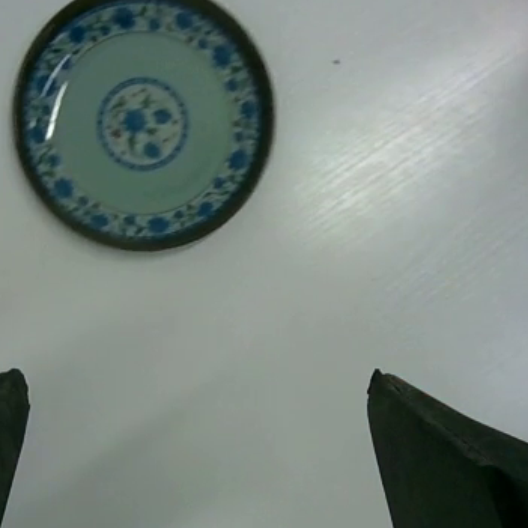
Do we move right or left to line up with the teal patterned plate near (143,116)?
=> Compared with the jaws, the teal patterned plate near (143,116) is off to the left.
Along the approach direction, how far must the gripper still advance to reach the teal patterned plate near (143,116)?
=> The forward offset of the teal patterned plate near (143,116) from the gripper's fingertips along the gripper's pointing direction is 23.1 centimeters.
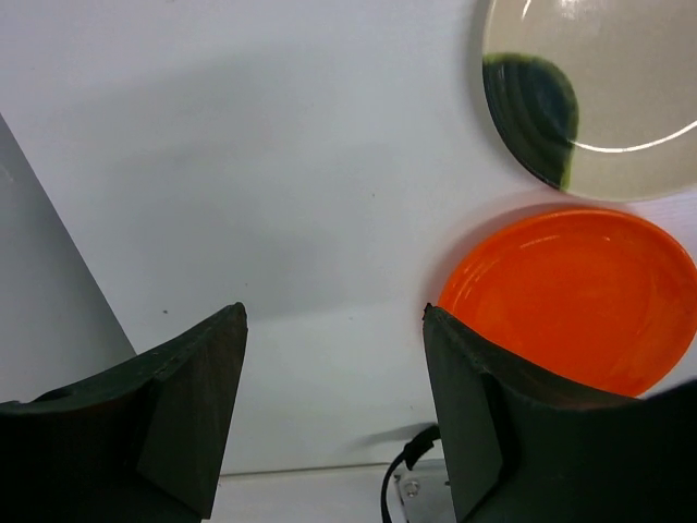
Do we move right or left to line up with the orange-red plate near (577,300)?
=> Compared with the jaws, the orange-red plate near (577,300) is off to the right.
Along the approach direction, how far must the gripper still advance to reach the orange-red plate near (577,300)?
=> The forward offset of the orange-red plate near (577,300) from the gripper's fingertips along the gripper's pointing direction is 6.6 centimeters.
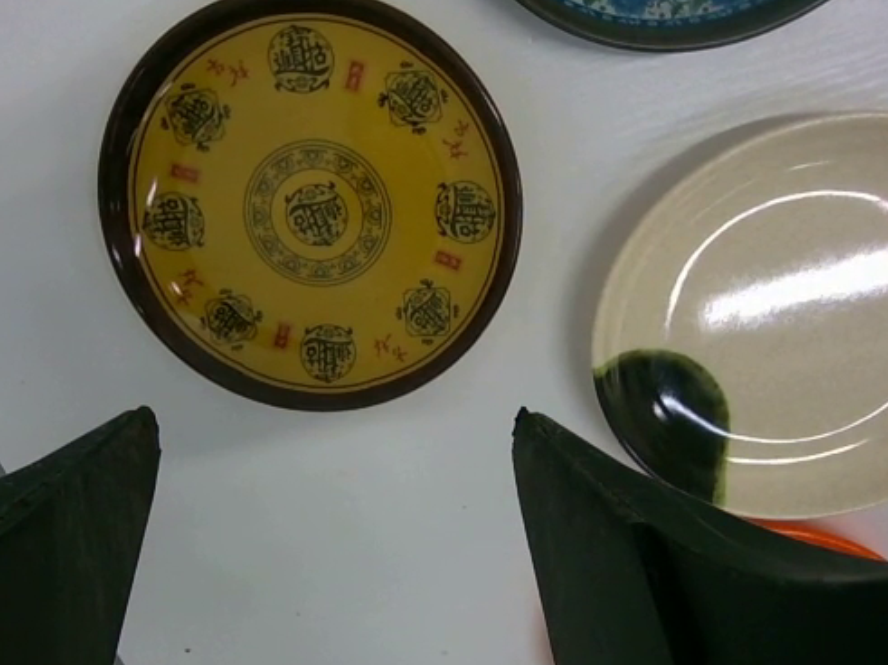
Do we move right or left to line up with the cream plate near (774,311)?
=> Compared with the jaws, the cream plate near (774,311) is off to the right.
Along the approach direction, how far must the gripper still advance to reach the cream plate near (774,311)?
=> The forward offset of the cream plate near (774,311) from the gripper's fingertips along the gripper's pointing direction is 8.9 centimeters.
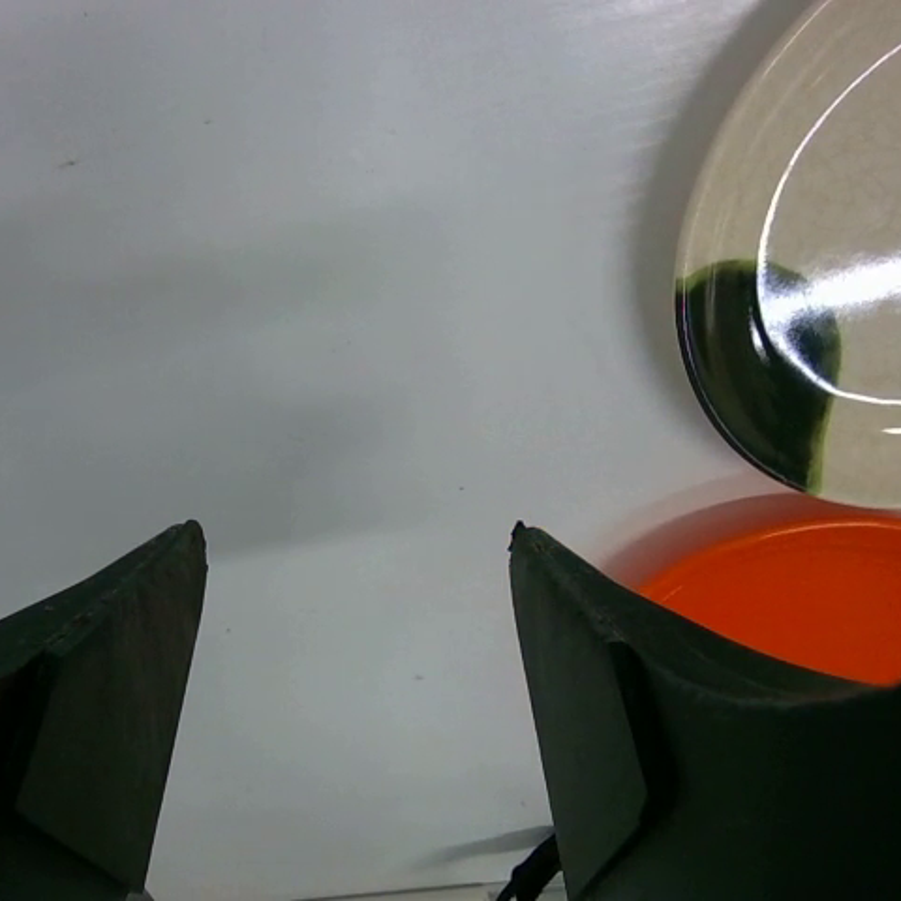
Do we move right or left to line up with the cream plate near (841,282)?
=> Compared with the jaws, the cream plate near (841,282) is off to the right.
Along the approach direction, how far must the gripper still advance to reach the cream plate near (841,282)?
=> The forward offset of the cream plate near (841,282) from the gripper's fingertips along the gripper's pointing direction is 7.4 centimeters.
